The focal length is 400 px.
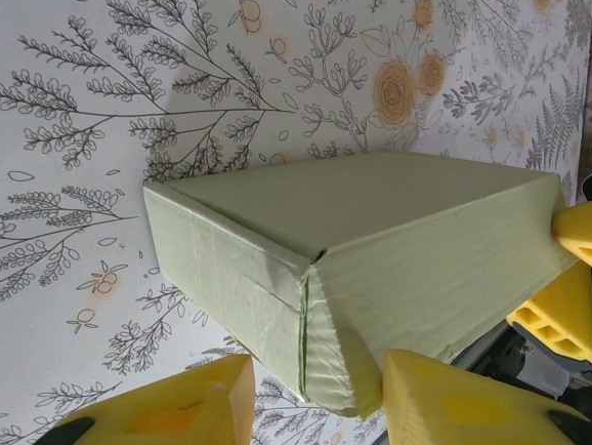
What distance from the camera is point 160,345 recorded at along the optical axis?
0.183 metres

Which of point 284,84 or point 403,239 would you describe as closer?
point 403,239

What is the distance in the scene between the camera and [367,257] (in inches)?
3.85

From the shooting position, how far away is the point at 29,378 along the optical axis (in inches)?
6.00

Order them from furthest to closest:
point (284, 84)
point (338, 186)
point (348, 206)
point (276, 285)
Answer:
point (284, 84) → point (338, 186) → point (348, 206) → point (276, 285)

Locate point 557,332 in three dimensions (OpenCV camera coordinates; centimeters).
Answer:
(13.2, 5.5, 19.3)

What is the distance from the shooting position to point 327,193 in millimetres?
143

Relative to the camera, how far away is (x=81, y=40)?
142 millimetres

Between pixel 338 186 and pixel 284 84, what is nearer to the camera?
pixel 338 186

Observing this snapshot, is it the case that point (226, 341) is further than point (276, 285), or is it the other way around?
point (226, 341)

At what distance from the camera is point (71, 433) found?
0.202ft

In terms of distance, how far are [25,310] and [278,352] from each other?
0.102 meters

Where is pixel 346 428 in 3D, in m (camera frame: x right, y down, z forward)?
(0.037, 0.149, 0.285)

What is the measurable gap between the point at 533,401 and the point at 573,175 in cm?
52.2

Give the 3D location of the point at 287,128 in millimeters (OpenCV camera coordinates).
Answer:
(-4, -47, 203)

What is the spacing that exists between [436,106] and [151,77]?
0.647ft

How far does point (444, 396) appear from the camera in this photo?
6.9 cm

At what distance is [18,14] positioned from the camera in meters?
0.131

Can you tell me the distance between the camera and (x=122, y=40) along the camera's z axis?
15.0 cm

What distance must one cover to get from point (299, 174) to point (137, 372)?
0.114 meters

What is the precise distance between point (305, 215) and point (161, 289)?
9.3 centimetres

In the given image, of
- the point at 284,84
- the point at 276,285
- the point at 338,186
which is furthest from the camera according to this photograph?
the point at 284,84

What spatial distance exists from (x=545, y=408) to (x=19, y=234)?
0.526ft
